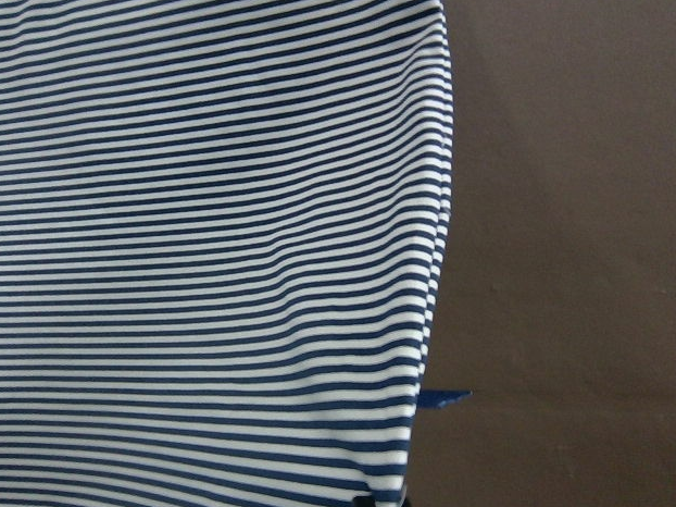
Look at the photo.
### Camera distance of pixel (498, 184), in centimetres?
24.8 cm or so.

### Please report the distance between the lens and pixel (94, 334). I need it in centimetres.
Around 22.5 cm.

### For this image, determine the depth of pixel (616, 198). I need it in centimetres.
It's about 23.7 cm away.

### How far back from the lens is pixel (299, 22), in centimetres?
Estimated at 22.9 cm.

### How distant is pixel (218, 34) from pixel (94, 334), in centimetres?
Around 15.0 cm.

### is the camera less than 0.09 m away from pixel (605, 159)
nope

